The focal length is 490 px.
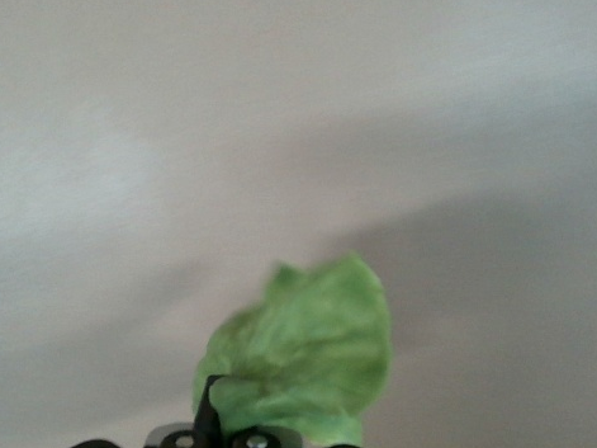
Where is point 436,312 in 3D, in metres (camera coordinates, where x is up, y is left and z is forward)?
(-0.045, -0.069, 0.252)

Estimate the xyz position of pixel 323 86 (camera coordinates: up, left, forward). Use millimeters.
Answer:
(64, -11, 233)

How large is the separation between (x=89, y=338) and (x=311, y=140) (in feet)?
0.487

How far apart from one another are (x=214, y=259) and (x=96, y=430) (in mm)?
111

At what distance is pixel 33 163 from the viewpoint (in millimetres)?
228

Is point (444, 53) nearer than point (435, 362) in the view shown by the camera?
Yes

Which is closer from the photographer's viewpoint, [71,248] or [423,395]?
[71,248]

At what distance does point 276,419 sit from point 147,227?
13.0 centimetres

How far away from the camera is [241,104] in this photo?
0.759 ft

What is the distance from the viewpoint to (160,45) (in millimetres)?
225

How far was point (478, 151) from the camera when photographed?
24.2 centimetres

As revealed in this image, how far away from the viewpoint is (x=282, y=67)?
0.231 m

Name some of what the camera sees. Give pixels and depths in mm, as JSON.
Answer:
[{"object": "lettuce", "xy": [306, 348], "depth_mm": 153}]

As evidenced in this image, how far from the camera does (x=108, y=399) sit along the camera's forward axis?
0.245 m

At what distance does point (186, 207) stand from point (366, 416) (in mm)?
142

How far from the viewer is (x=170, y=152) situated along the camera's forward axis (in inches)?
9.13

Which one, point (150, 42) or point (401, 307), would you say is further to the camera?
point (401, 307)

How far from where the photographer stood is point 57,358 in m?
0.241
